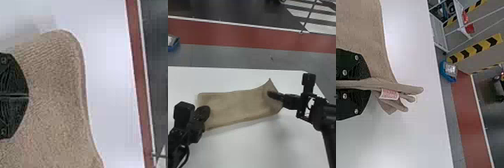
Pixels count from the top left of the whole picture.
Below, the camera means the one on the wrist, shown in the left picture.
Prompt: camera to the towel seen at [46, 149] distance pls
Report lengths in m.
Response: 0.249

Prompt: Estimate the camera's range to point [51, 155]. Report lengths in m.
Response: 0.256

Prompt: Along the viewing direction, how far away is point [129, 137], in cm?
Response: 46.1

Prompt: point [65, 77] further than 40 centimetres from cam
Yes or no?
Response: no

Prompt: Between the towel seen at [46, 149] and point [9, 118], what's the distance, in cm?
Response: 7.3

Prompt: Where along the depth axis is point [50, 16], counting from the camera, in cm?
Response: 27.2

